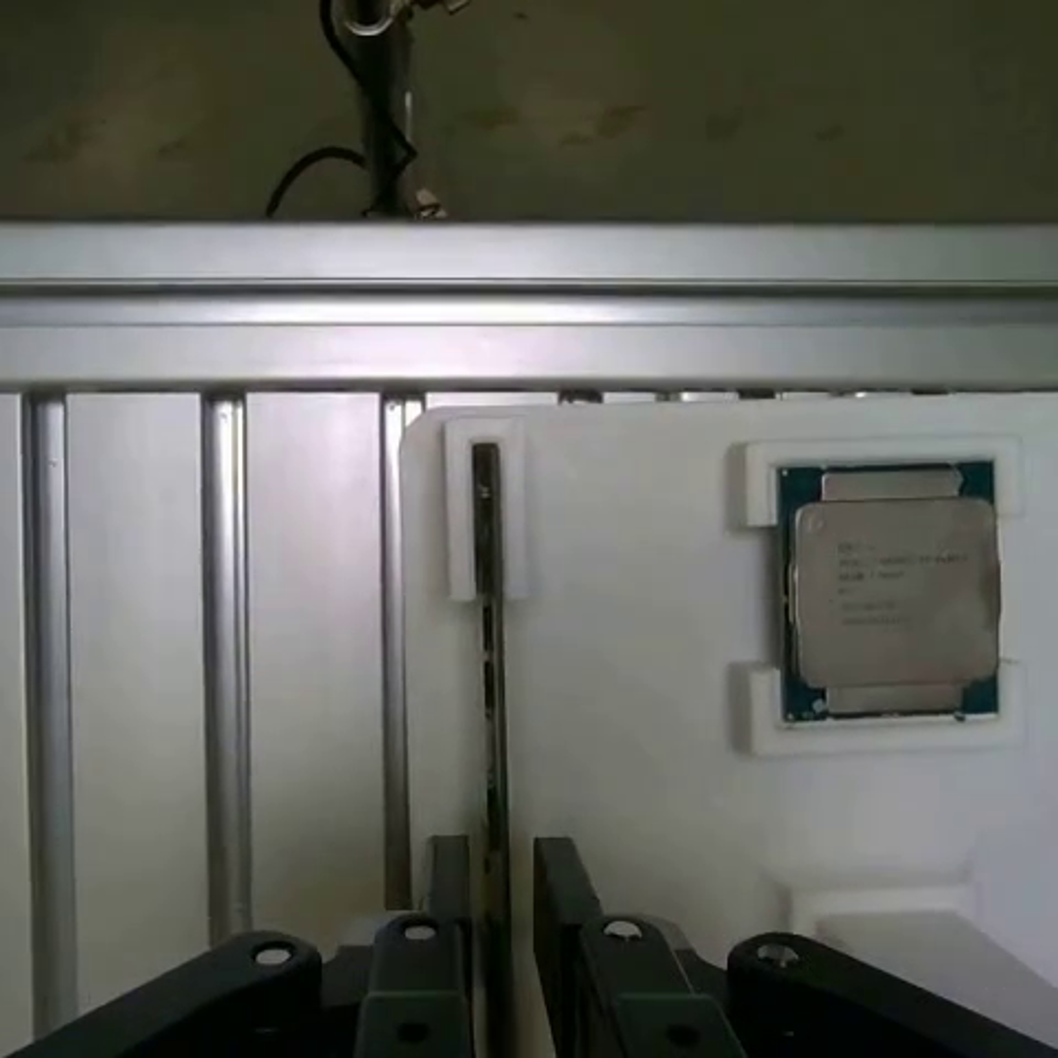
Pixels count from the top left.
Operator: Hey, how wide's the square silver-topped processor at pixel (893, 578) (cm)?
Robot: 4.2 cm
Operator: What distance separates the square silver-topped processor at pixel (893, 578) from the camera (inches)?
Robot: 6.8 in
